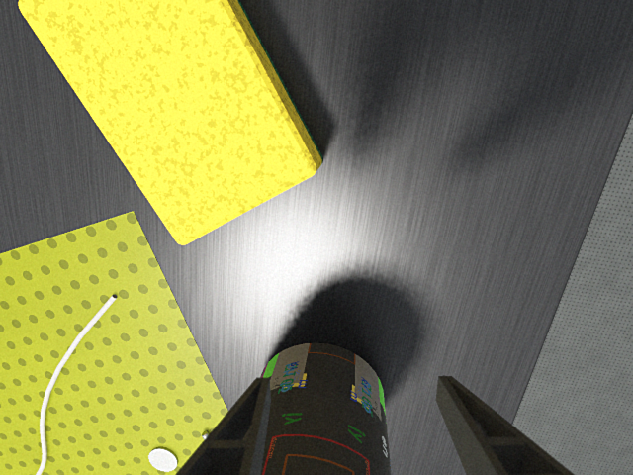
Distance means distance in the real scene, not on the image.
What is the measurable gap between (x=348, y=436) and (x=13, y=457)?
277 mm

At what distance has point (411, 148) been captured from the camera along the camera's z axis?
0.165 meters

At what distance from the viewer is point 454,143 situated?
0.533ft

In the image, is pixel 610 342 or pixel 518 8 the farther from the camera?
pixel 610 342

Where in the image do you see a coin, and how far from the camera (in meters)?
[163,458], 0.244 meters

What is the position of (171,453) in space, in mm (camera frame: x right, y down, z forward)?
(-98, 146, 242)

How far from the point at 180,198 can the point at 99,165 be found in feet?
0.225

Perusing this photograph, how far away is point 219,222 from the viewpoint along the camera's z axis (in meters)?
0.151

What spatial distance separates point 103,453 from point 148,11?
0.279 m

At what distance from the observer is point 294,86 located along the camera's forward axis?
0.532 ft

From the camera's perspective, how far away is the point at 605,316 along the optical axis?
1143 millimetres

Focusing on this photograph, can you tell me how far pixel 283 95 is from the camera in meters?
0.144

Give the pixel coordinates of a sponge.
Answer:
[182,102]

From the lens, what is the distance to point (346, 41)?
0.506 feet

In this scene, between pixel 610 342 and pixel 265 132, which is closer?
pixel 265 132

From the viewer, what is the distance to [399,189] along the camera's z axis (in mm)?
172

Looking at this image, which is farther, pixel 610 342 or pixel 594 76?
pixel 610 342

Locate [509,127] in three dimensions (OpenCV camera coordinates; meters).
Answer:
(0.085, -0.049, 0.158)

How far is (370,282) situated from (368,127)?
0.078 meters
